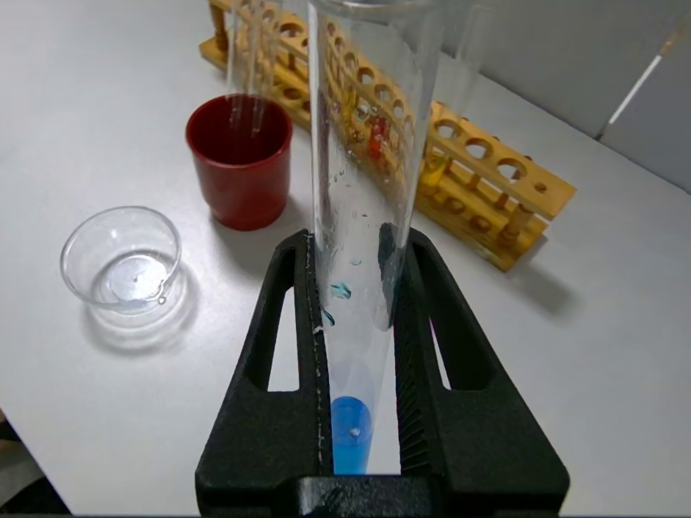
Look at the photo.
**Question:** What distance separates point <603, 243> from the camera?
Options: 45.1 centimetres | 67.2 centimetres
**Answer:** 45.1 centimetres

**Question:** Is distance camera to point <239, 57> smaller than 50 centimetres?
Options: Yes | No
**Answer:** Yes

**Question:** Tell me how far into the scene point <102, 395> sits, measured from the camera.
Options: 55.6 centimetres | 32.7 centimetres
**Answer:** 32.7 centimetres

**Question:** What depth does the camera see point <250, 96> at?
Options: 14.3 centimetres | 60.3 centimetres | 23.1 centimetres | 37.3 centimetres
**Answer:** 37.3 centimetres

**Question:** What's the z-distance of point <161, 183> from the camera?
Options: 22.0 centimetres | 11.1 centimetres | 5.6 centimetres | 43.4 centimetres
**Answer:** 43.4 centimetres

